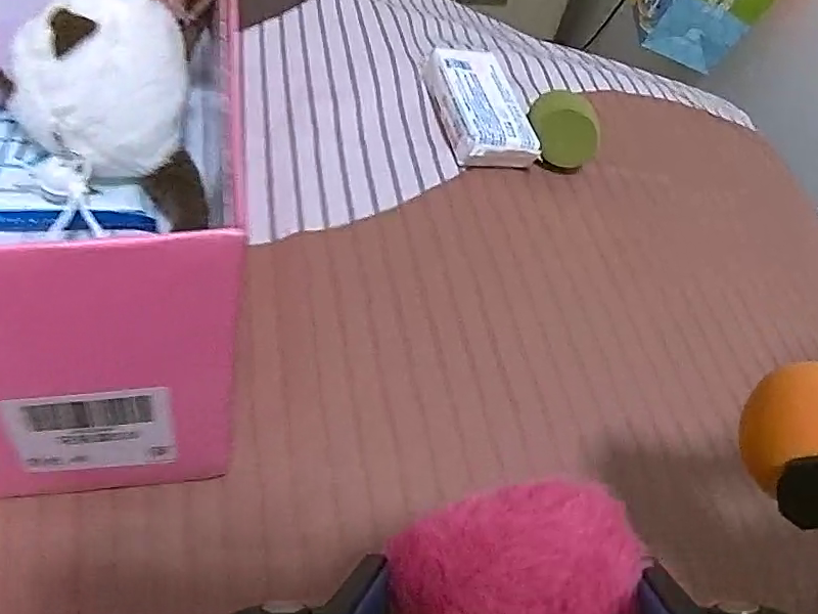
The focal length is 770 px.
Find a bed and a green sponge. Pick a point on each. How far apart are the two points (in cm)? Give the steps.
Bed: pixel (516, 338), depth ~ 32.5 cm
Green sponge: pixel (564, 131), depth ~ 39.1 cm
Gap across the image ~ 12.0 cm
Depth gap = 39.1 - 32.5 = 6.6 cm
Distance = sqrt(gap across the image**2 + depth gap**2) = sqrt(12.0**2 + 6.6**2) = 13.7 cm
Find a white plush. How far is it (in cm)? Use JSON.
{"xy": [102, 77], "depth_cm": 24.0}
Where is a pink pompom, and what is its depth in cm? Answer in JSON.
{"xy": [516, 609], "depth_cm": 13.1}
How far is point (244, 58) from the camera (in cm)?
39.2
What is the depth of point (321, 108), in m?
0.379
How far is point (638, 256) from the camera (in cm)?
38.8
